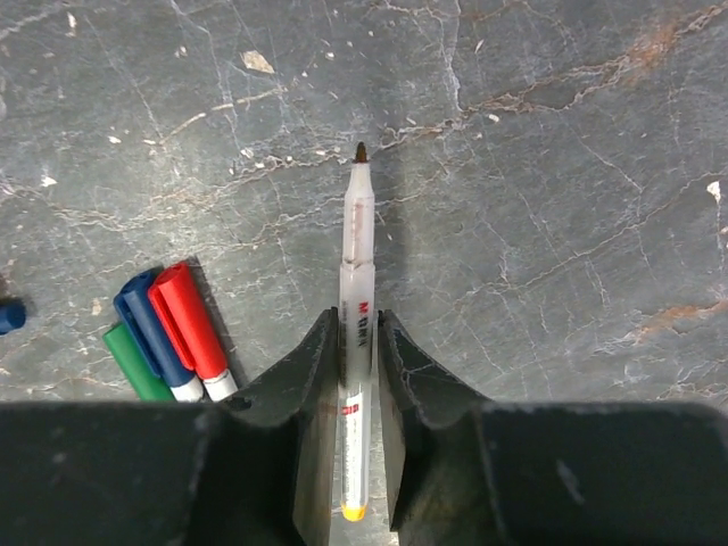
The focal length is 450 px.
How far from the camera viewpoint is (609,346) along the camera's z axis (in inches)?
6.96

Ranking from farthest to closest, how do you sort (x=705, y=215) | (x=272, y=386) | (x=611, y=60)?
(x=705, y=215) > (x=611, y=60) > (x=272, y=386)

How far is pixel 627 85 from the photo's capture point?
0.14m

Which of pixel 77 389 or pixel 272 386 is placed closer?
pixel 272 386

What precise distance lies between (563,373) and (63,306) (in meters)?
0.19

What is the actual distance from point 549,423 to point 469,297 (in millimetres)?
133

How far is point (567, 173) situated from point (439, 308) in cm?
6.4

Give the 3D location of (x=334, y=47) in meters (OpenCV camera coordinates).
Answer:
(-0.009, -0.067, 0.131)

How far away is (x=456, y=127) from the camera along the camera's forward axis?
0.14 m

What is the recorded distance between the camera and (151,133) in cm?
13.7

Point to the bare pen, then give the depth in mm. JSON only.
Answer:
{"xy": [358, 228], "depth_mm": 125}

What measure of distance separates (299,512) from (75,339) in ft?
0.45

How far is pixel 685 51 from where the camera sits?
0.14 metres

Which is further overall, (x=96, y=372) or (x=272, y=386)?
(x=96, y=372)

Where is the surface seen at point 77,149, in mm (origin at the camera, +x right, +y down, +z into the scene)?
(-89, -39, 137)

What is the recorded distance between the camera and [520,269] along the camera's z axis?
0.16 m

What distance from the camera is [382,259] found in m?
0.16

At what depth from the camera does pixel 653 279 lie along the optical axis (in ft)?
0.55
